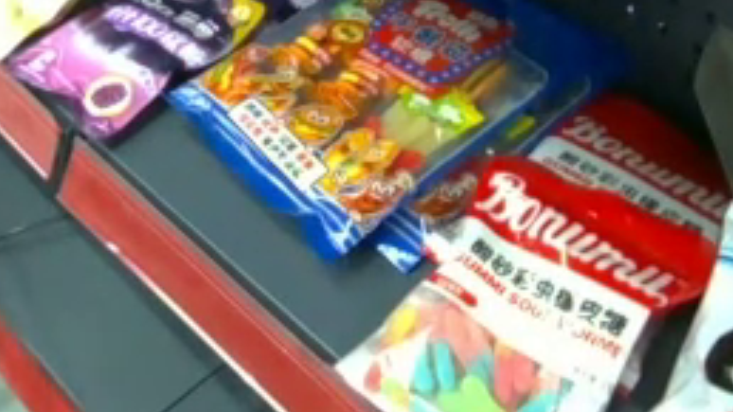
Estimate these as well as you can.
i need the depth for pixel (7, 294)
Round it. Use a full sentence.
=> Pixel (7, 294) has a depth from the camera of 0.99 m.
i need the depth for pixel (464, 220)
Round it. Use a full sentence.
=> Pixel (464, 220) has a depth from the camera of 0.51 m.
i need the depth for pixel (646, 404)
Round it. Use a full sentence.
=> Pixel (646, 404) has a depth from the camera of 0.47 m.
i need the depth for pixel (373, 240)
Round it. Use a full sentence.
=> Pixel (373, 240) has a depth from the camera of 0.54 m.
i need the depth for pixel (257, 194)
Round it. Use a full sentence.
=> Pixel (257, 194) has a depth from the camera of 0.56 m.
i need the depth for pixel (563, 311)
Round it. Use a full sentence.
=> Pixel (563, 311) has a depth from the camera of 0.47 m.
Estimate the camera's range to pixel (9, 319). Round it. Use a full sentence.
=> The z-distance from the camera to pixel (9, 319) is 0.97 m.
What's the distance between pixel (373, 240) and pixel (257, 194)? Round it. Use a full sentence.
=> Going straight from pixel (373, 240) to pixel (257, 194) covers 0.08 m.
